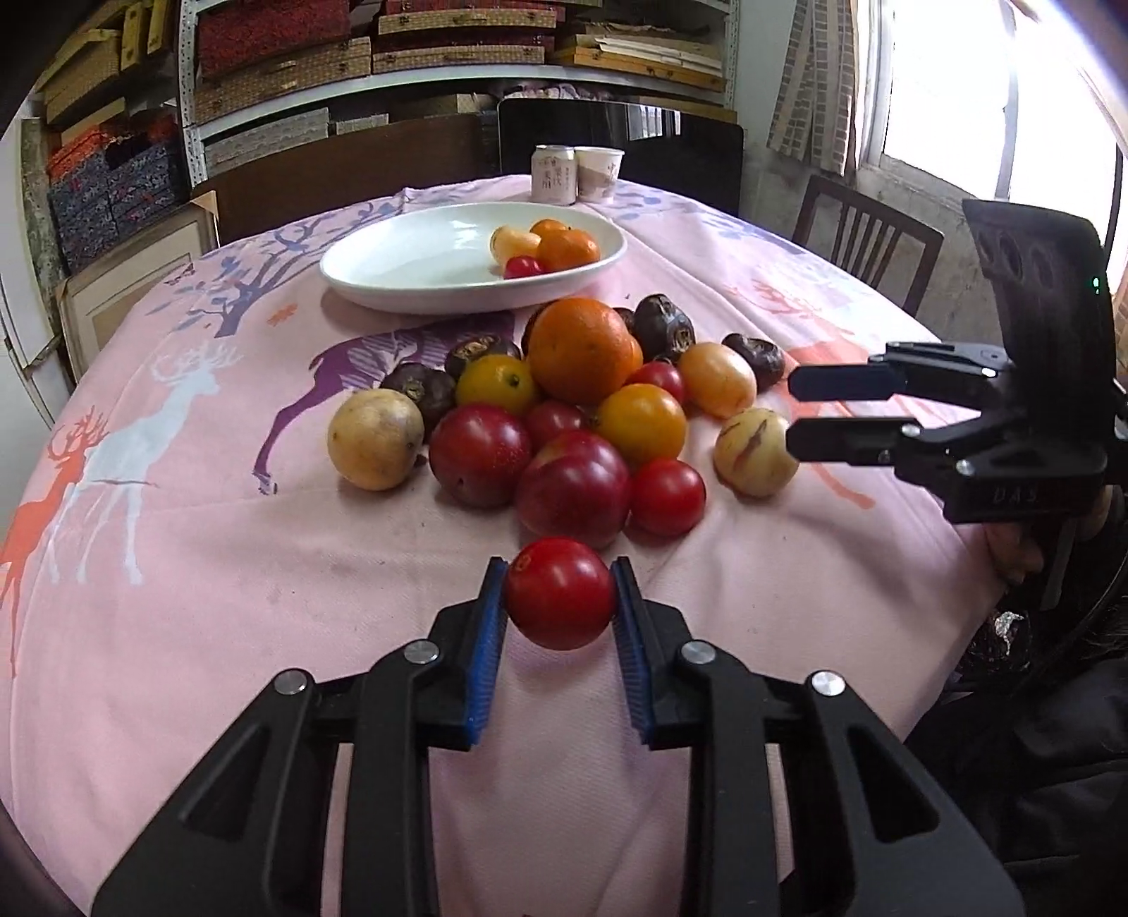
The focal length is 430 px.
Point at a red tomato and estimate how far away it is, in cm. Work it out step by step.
Pixel: (558, 584)
Endpoints: (519, 553), (600, 634)
Apparent size = √((600 - 519)² + (634 - 553)²) = 115 px
Physical size ≈ 2.9 cm
Distance = focal length · physical size / apparent size = 430 · 2.9 / 115 = 10.8 cm
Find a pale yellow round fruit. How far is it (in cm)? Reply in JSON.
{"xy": [374, 441], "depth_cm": 15.3}
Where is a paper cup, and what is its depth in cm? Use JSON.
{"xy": [597, 164], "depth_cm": 50.3}
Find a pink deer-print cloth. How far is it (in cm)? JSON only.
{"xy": [194, 552], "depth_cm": 13.9}
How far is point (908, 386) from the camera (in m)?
0.149
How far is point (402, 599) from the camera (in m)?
0.139
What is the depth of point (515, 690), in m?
0.117
